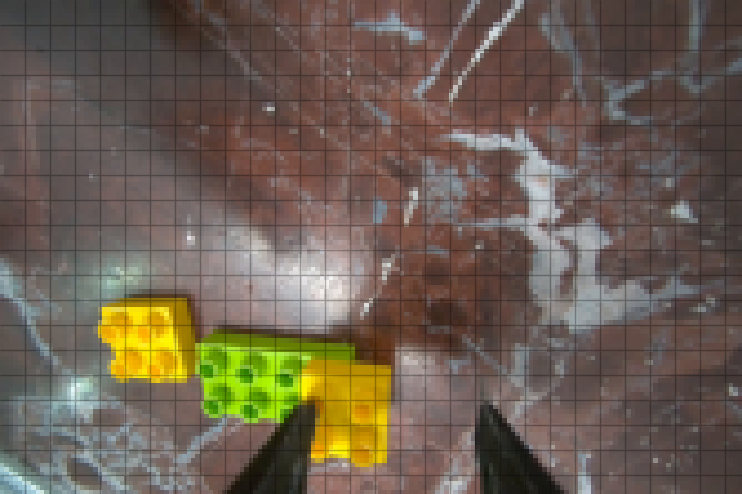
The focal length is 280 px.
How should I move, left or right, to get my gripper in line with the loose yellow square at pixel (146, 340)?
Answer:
Left!
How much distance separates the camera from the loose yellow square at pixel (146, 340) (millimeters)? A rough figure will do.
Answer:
I'd say 111 mm.
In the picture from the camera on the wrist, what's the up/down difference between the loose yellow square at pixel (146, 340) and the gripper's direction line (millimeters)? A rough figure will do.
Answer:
Move 9 mm up.
